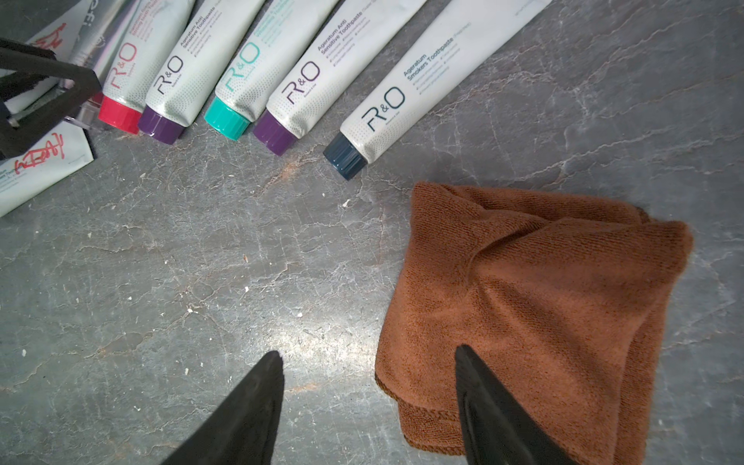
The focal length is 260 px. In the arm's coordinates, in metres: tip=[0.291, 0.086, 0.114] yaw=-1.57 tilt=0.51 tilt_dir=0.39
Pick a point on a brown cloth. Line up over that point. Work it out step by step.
Brown cloth: pixel (543, 290)
Spot straight below the gripper: (395, 307)
Gap right in the picture ≈ 0.089 m
Gap up in the picture ≈ 0.017 m
Picture right, in the arm's axes = (cos(yaw), sin(yaw)) = (cos(-1.57), sin(-1.57)) = (0.001, -1.000)
Picture up, in the arm's axes = (-sin(yaw), cos(yaw)) = (1.000, 0.001)
Move = gap right × picture right + gap up × picture up = 0.089 × (0.001, -1.000) + 0.017 × (1.000, 0.001) = (0.017, -0.089) m
New position = tip + move = (0.291, 0.086) + (0.017, -0.089) = (0.308, -0.003) m
Length of the move = √(0.017² + (-0.089)²) = 0.091 m
Already lined up (within 0.02 m)? 0.091 ≥ 0.02, so no
